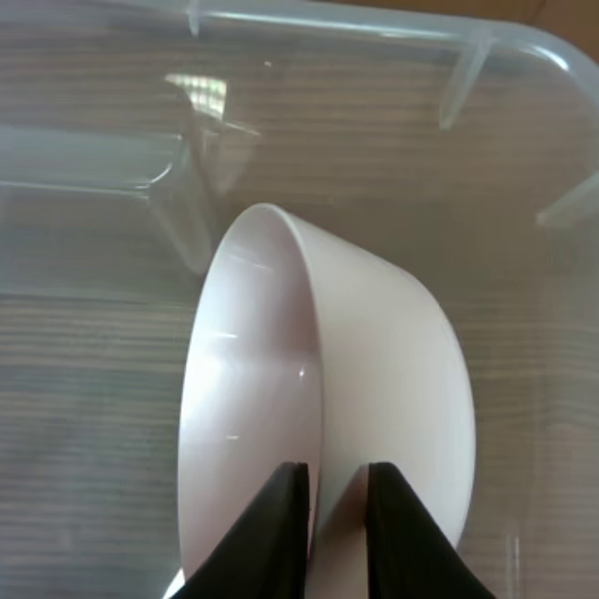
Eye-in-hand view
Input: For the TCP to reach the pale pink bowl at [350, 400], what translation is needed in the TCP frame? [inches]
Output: right by 0.2, up by 0.5 and forward by 0.4
